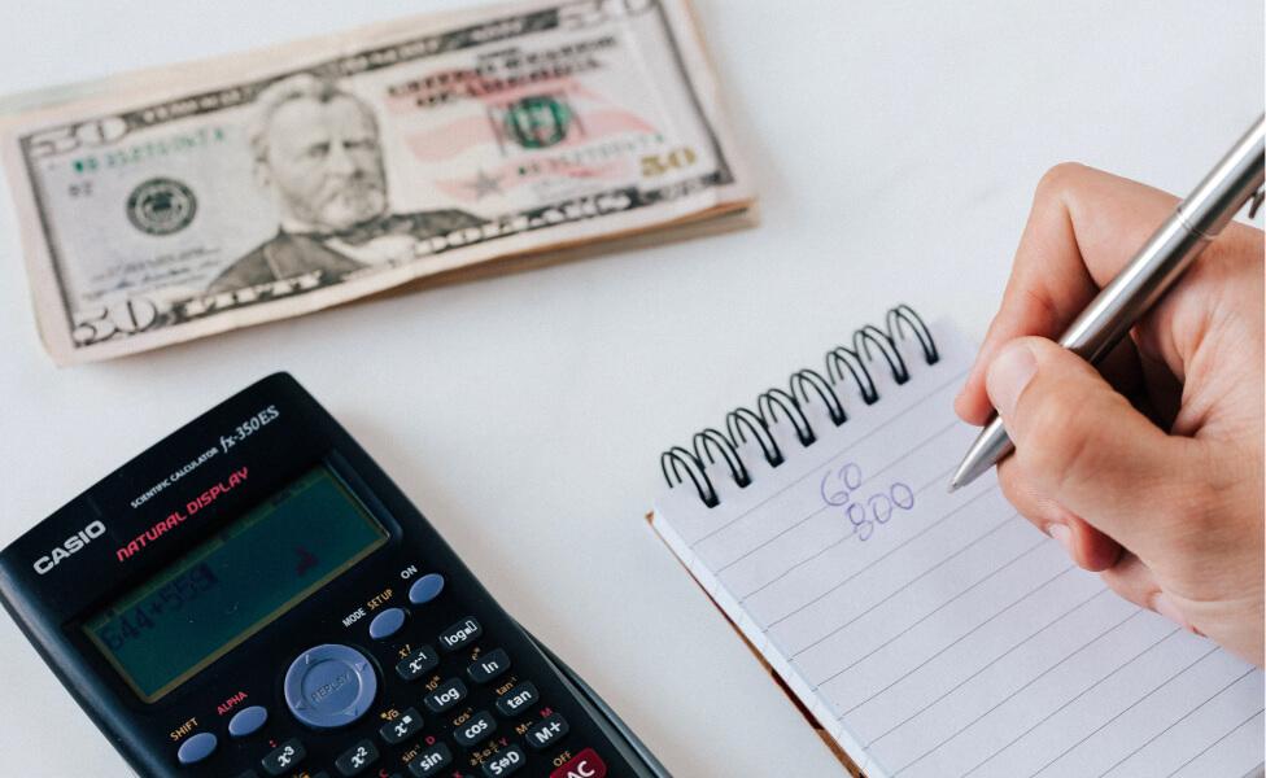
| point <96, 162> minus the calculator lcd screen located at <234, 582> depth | 7.7 cm |
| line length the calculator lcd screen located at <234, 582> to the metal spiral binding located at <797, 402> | 12.7 cm |
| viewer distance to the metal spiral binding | 45.6 cm |
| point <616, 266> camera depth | 49.7 cm |
